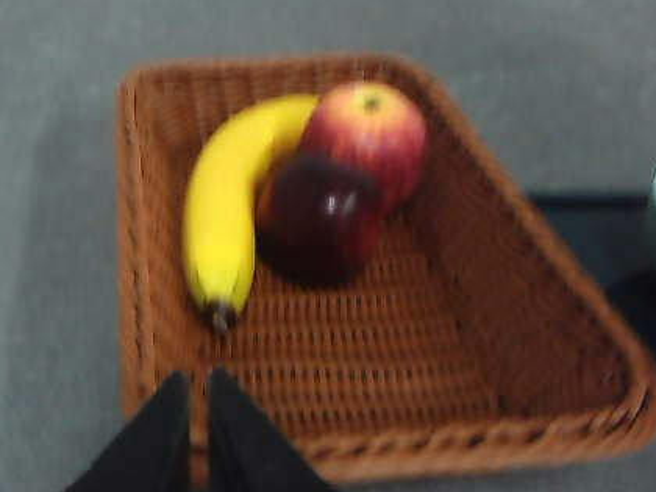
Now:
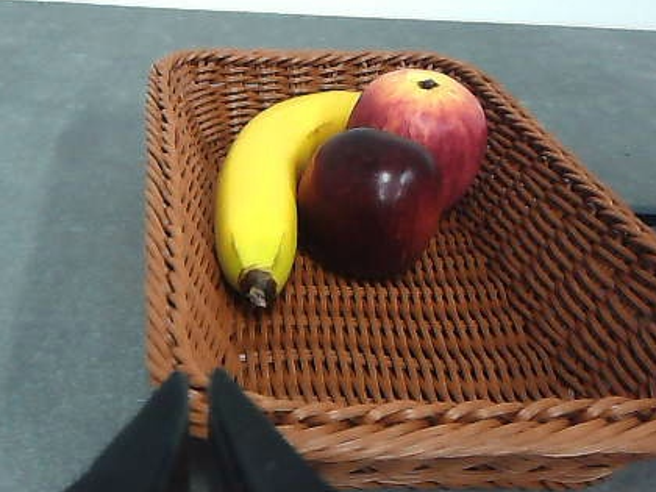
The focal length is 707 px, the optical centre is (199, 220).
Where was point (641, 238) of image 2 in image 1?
[552, 257]
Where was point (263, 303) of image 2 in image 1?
[225, 327]
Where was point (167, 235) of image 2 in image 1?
[135, 276]
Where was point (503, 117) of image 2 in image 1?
[442, 127]
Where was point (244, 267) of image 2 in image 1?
[207, 295]
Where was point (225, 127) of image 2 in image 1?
[191, 136]
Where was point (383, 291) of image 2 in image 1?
[334, 295]
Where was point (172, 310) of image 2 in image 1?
[141, 355]
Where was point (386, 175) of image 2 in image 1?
[333, 204]
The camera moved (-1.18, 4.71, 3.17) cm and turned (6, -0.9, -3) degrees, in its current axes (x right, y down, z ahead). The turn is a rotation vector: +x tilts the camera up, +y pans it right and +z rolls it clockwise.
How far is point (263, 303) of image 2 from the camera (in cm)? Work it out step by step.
In image 1: (225, 327)
Lens distortion: small
Without the rotation = (225, 327) rotated by (-6, 0.9, 3) degrees = (229, 406)
Shift in y = 406 − 303 = 103 px
Pixels from centre = 406 − 220 = 186 px
Depth = (focal length × move down − pixels from centre × move ahead) / shift = (707 × 4.71 − 186 × 3.17) / 103 = (3329.97 − 589.62) / 103 = 2740.35 / 103 = 26.6 cm
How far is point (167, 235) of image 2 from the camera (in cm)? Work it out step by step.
In image 1: (135, 276)
Lens distortion: small
Without the rotation = (135, 276) rotated by (-6, 0.9, 3) degrees = (141, 348)
Shift in y = 348 − 235 = 113 px
Pixels from centre = 348 − 220 = 128 px
Depth = (focal length × move down − pixels from centre × move ahead) / shift = (707 × 4.71 − 128 × 3.17) / 113 = (3329.97 − 405.76) / 113 = 2924.21 / 113 = 25.9 cm
